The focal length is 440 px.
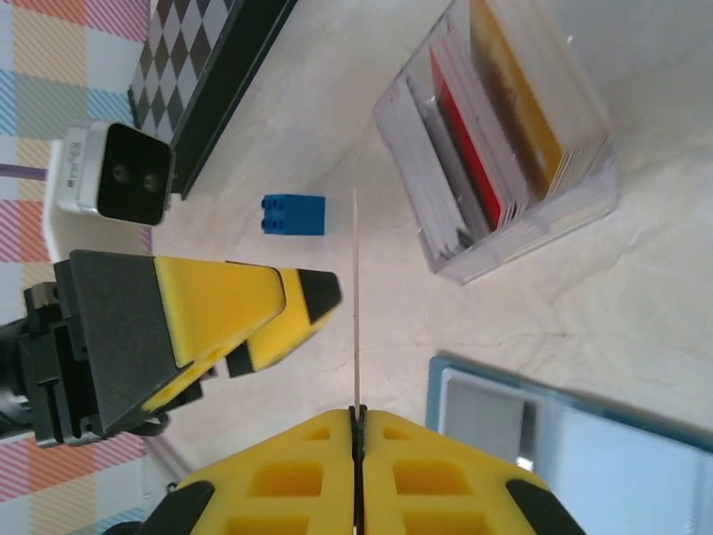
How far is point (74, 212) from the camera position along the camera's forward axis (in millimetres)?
187

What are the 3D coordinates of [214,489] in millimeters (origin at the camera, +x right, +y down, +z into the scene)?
(-19, 31, 61)

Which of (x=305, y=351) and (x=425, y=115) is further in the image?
(x=305, y=351)

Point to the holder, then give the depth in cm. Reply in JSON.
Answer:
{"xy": [501, 156], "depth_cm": 17.3}

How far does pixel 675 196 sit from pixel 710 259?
0.029m

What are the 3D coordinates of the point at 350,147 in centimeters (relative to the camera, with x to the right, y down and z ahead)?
(-0.1, -9.2, 33.2)

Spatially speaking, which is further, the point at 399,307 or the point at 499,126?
the point at 399,307

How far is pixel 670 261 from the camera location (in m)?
0.185

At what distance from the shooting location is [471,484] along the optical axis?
0.061 meters

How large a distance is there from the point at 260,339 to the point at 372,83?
20.1cm

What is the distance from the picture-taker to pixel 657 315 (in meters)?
0.189

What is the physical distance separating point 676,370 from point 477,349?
9.7cm

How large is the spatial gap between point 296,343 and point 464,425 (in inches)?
4.44

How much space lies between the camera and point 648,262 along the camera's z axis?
19.1 cm

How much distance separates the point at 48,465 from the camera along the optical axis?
0.663 metres

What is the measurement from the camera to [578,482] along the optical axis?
212 mm

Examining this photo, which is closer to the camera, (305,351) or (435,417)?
(435,417)

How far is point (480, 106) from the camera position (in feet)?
0.587
